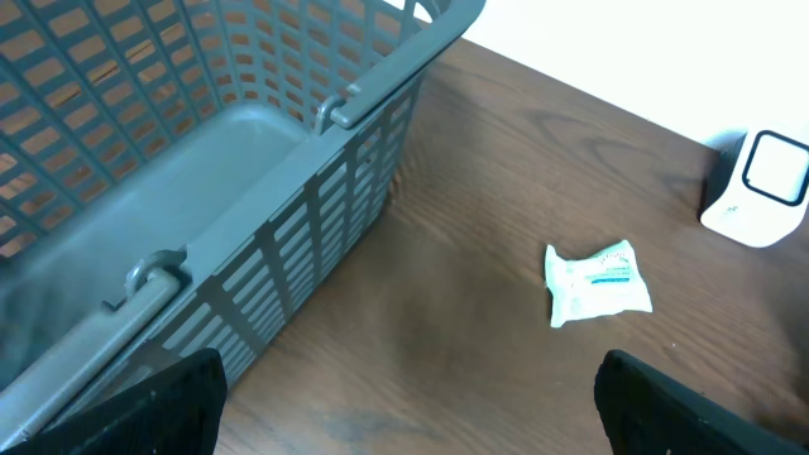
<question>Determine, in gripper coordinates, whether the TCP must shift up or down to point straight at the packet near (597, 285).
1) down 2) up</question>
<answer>1</answer>
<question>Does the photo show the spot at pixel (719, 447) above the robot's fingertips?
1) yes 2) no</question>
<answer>2</answer>
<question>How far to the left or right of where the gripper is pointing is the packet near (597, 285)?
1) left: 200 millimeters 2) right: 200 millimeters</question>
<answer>2</answer>
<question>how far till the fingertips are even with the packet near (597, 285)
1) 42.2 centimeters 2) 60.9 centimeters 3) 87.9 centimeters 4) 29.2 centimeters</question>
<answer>4</answer>
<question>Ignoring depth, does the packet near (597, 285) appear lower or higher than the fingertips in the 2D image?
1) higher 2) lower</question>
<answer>1</answer>
